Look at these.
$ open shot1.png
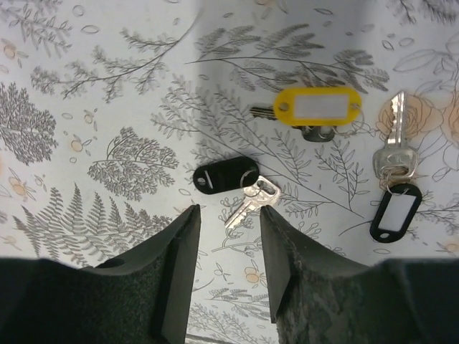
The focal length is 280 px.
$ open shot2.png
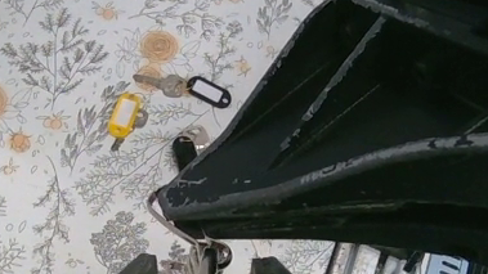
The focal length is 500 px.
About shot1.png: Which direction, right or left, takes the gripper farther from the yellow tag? left
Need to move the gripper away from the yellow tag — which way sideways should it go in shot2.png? right
